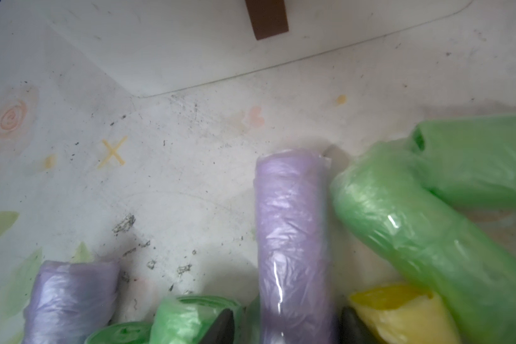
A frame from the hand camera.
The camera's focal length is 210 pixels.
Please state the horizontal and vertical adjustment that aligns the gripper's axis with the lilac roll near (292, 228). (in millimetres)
right 2 millimetres / up 35 millimetres

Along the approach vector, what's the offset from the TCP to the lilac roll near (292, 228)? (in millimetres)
14 millimetres

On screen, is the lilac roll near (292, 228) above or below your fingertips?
above

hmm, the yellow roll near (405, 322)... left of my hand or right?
right

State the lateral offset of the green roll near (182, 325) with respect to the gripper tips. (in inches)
left 1.7 inches

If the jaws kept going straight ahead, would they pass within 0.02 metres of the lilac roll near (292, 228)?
nope

